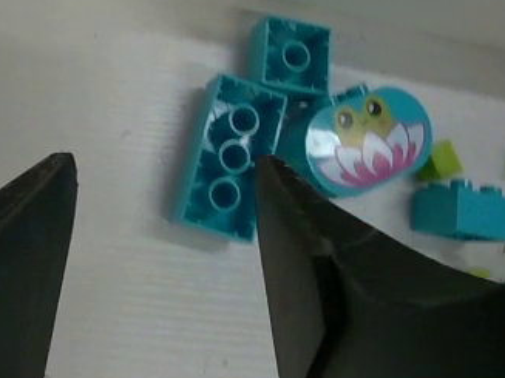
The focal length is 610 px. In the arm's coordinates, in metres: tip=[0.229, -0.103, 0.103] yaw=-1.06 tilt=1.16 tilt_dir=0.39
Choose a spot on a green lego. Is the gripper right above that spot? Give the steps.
Green lego: at (442, 165)
Spot straight below the gripper: (119, 203)
Offset right in the image ≈ 0.146 m
Offset up in the image ≈ 0.018 m
Image right, in the arm's axes = (cos(yaw), sin(yaw)) = (cos(-1.06), sin(-1.06)) = (0.489, -0.872)
Image up, in the arm's axes = (-sin(yaw), cos(yaw)) = (0.872, 0.489)
Move = offset right × image right + offset up × image up = 0.146 × (0.489, -0.872) + 0.018 × (0.872, 0.489) = (0.087, -0.119) m
Goal = tip + move = (0.229, -0.103) + (0.087, -0.119) = (0.316, -0.222) m
Distance to move = √(0.087² + (-0.119)²) = 0.147 m
Lined up (within 0.02 m)? 0.147 ≥ 0.02, so no
